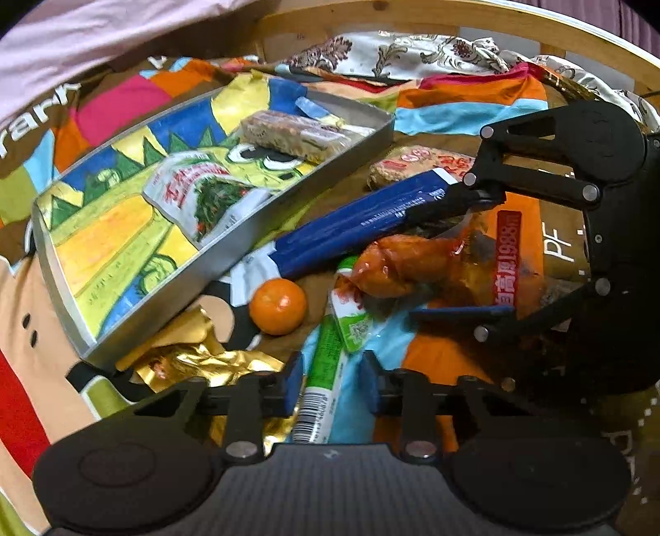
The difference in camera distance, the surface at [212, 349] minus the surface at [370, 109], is -0.13m.
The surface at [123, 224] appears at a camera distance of 0.23m.
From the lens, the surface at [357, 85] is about 0.35m away.
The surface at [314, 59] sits 0.41m from the camera.
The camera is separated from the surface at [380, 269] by 0.15m.
